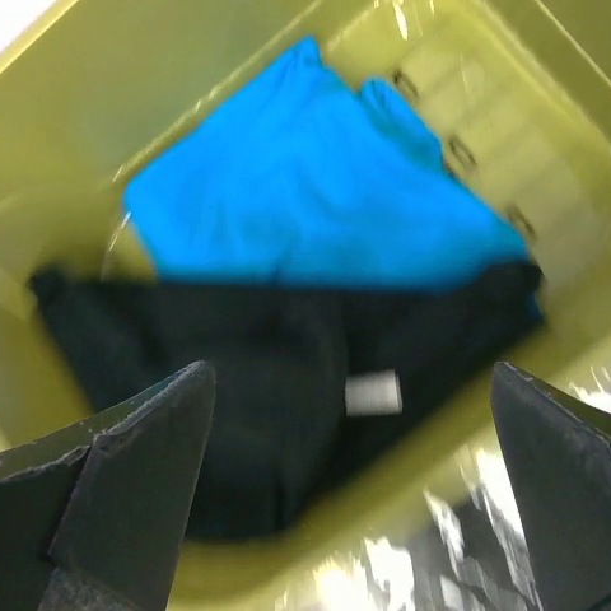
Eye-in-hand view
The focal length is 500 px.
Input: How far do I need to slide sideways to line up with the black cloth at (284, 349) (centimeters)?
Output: Left by 4.1 centimeters
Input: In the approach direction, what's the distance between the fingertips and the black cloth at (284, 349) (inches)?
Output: 3.7 inches
